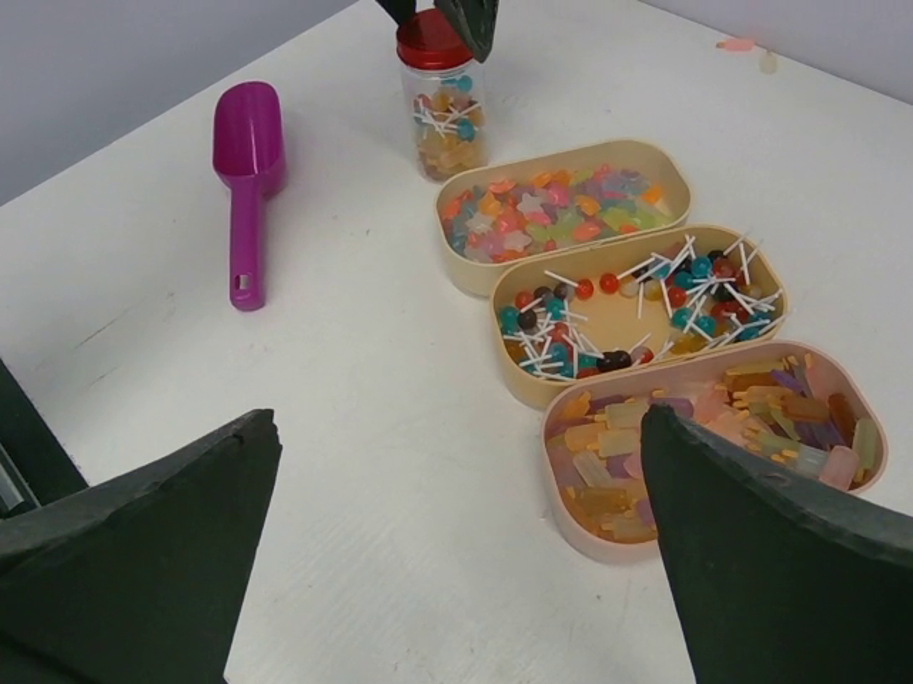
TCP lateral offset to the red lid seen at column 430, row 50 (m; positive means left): 0.023
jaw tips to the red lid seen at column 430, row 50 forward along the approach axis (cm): 36.3
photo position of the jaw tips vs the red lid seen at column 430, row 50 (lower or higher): lower
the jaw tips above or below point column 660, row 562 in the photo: above
